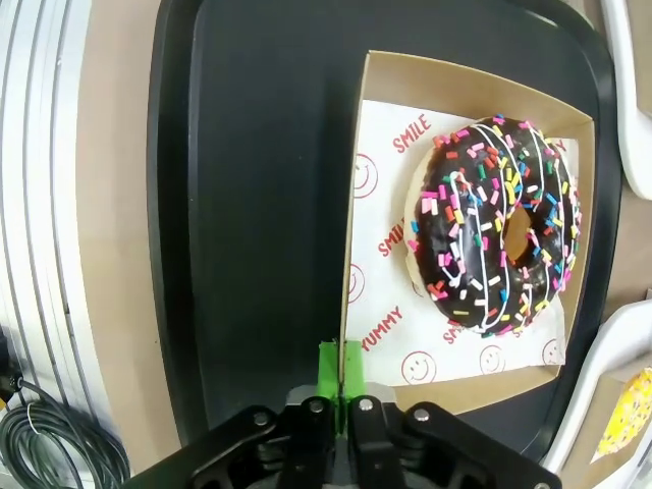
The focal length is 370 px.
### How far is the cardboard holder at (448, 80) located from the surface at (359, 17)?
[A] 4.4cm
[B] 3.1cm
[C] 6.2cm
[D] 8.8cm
A

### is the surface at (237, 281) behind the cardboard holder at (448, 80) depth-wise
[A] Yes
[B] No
A

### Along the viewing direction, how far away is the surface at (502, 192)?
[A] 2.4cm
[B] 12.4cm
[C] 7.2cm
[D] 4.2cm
B

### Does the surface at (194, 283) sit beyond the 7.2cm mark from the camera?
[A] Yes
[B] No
A

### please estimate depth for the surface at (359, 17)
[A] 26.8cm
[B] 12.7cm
B

